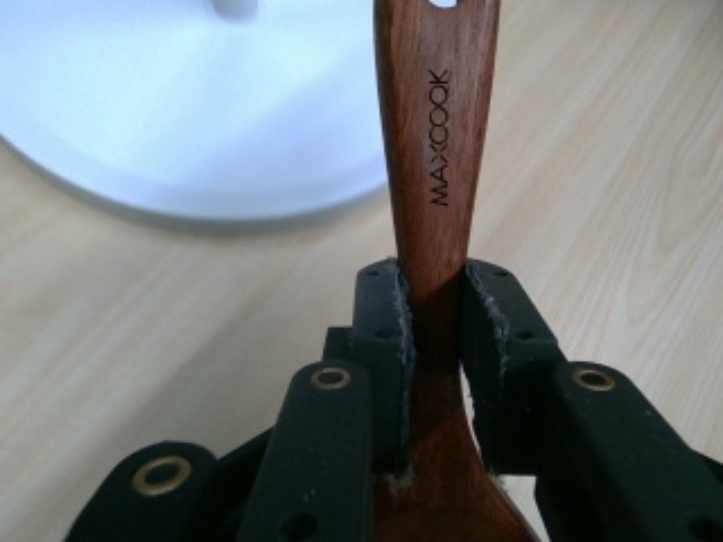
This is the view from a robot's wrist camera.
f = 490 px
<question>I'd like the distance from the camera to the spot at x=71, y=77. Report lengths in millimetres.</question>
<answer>186 millimetres</answer>
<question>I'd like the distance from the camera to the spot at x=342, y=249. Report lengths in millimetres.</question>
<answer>191 millimetres</answer>
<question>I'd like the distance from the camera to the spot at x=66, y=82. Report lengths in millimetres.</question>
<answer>185 millimetres</answer>
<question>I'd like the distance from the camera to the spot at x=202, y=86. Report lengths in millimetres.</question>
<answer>195 millimetres</answer>
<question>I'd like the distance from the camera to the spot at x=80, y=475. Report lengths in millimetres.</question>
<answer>151 millimetres</answer>
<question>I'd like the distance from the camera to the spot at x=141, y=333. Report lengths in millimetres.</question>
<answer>168 millimetres</answer>
